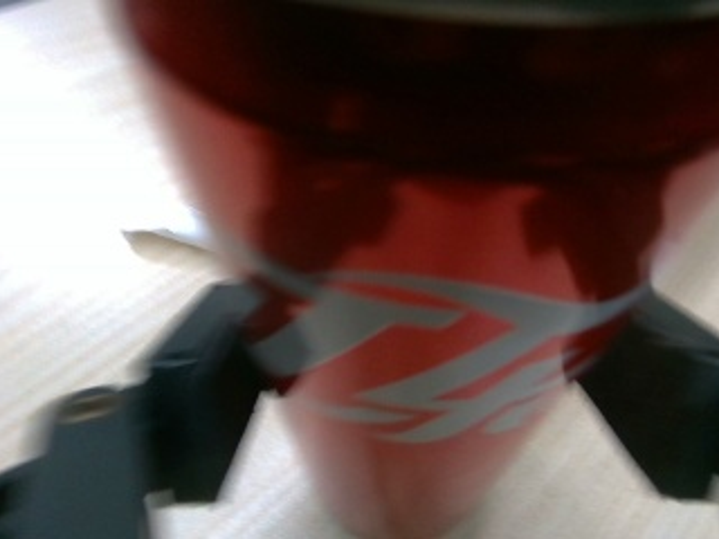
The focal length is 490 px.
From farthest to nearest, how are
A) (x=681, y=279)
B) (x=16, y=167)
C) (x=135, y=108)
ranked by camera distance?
(x=135, y=108) > (x=16, y=167) > (x=681, y=279)

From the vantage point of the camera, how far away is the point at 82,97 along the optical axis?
10.73 inches

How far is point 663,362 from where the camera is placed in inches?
2.71

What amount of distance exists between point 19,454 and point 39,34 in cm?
27.8

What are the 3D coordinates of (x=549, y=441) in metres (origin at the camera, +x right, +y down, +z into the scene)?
(0.061, 0.056, 0.154)

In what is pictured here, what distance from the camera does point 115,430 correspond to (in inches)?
2.45

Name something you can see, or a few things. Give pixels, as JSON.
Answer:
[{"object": "red can", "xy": [439, 337]}]

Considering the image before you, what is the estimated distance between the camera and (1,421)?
163 mm

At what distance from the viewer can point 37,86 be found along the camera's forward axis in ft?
0.920

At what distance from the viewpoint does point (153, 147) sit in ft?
0.806

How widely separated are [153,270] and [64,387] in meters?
0.052

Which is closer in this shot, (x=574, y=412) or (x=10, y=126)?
(x=574, y=412)

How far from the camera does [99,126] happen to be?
256 mm

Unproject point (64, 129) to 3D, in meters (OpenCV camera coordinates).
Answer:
(-0.150, -0.072, 0.256)

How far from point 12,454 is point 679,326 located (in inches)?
7.26

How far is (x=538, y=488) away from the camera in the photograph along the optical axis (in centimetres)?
14.5

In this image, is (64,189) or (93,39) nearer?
(64,189)

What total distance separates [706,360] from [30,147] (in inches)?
11.30
